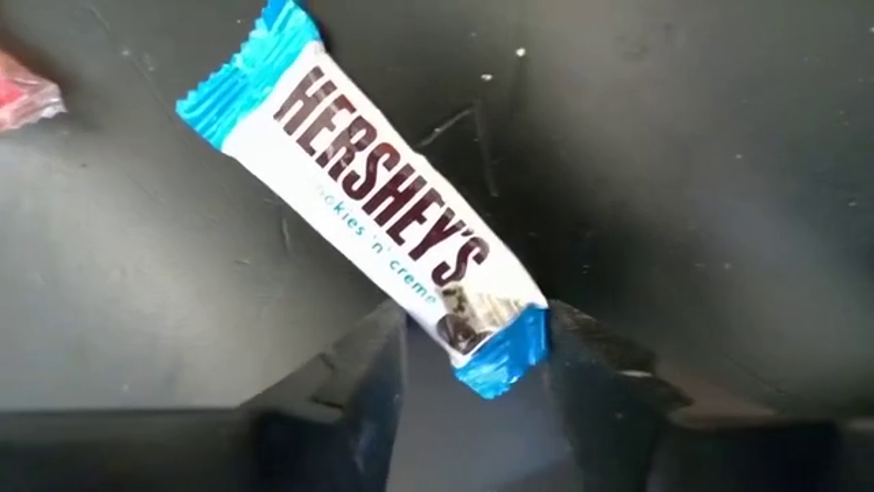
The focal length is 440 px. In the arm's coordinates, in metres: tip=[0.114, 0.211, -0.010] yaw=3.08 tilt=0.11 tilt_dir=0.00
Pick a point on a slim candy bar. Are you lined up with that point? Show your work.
Slim candy bar: pixel (372, 196)
Where the gripper would land: (478, 317)
Gap right in the image: about -0.021 m
Gap up in the image: about 0.034 m
Image right, in the arm's axes = (cos(yaw), sin(yaw)) = (cos(3.08), sin(3.08)) = (-0.998, 0.062)
Image up, in the arm's axes = (-sin(yaw), cos(yaw)) = (-0.062, -0.998)
Move = gap right * image right + gap up * image up = -0.021 * (-0.998, 0.062) + 0.034 * (-0.062, -0.998) = (0.019, -0.035) m
Goal = tip + move = (0.114, 0.211) + (0.019, -0.035) = (0.133, 0.176) m
Distance to move = sqrt(0.019^2 + (-0.035)^2) = 0.040 m
Lined up (within 0.02 m)? 0.040 >= 0.02, so no
